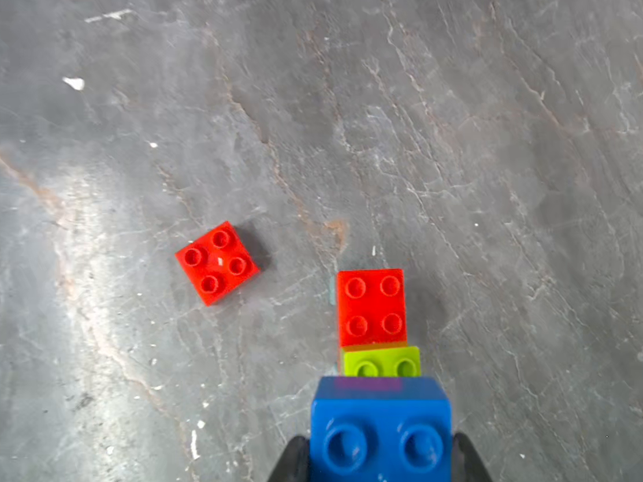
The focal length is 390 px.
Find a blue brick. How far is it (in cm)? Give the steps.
Position in the image: (379, 481)
Endpoints: (311, 467), (449, 467)
Apparent span = 449 - 311 = 138 px
Physical span: about 3.0 cm
Distance = focal length * physical span / apparent span = 390 * 3.0 / 138 = 8.5 cm
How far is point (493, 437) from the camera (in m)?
0.239
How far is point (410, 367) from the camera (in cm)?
16.0
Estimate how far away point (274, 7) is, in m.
0.257
